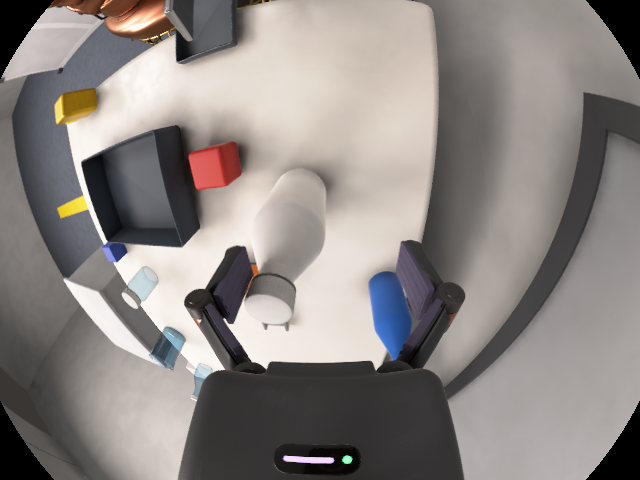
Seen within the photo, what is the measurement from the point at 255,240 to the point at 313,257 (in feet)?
0.164

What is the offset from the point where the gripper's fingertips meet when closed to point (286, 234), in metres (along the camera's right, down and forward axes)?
(-0.027, -0.016, 0.024)

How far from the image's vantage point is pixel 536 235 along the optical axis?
0.320 metres

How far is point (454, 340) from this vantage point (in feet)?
2.226

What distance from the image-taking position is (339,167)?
27.2cm

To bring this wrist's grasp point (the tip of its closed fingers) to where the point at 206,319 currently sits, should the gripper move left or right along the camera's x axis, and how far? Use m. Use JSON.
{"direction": "left", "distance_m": 0.052}

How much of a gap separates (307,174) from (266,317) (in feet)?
0.591

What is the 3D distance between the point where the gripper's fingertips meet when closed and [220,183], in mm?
179

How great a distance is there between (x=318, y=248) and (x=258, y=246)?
0.168 ft

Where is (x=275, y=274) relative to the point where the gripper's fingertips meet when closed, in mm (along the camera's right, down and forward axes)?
(-30, 10, -2)

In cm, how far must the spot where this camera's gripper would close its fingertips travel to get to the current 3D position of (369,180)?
18.2

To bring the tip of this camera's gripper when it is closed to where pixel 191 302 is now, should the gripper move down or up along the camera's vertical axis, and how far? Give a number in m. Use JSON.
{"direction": "down", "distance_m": 0.018}

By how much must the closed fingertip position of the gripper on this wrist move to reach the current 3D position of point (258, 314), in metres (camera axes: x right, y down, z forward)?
(-0.042, 0.036, -0.006)

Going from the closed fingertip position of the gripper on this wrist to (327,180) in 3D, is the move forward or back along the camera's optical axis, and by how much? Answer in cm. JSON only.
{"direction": "forward", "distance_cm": 14.7}

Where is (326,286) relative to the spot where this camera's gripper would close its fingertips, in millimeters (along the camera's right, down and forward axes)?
(10, 73, 253)

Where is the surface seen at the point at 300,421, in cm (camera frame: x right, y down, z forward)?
(-0.5, 4.2, 3.8)

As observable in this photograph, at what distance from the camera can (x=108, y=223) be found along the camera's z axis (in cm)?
29.6

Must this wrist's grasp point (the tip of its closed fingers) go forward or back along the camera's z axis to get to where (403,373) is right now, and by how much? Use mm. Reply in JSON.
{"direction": "back", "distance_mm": 88}

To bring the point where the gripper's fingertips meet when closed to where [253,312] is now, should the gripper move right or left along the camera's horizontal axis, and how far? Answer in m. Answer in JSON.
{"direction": "left", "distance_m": 0.045}

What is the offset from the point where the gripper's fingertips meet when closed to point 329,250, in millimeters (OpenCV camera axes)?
(13, 5, 209)
